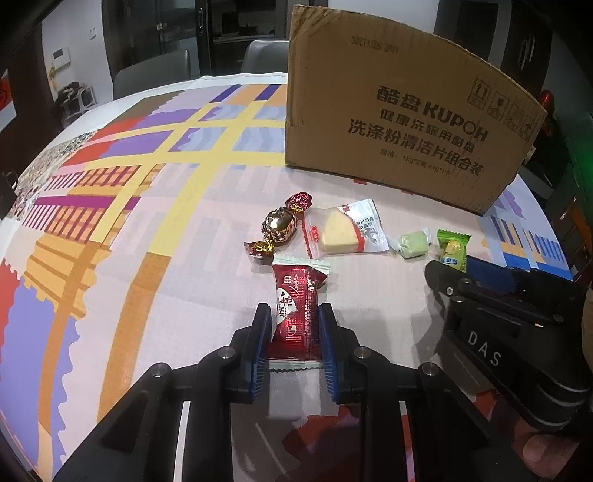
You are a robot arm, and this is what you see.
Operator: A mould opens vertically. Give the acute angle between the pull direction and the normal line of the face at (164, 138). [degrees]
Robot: 0
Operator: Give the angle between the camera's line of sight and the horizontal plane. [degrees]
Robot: 53
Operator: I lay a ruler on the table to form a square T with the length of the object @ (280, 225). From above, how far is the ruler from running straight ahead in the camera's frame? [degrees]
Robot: 59
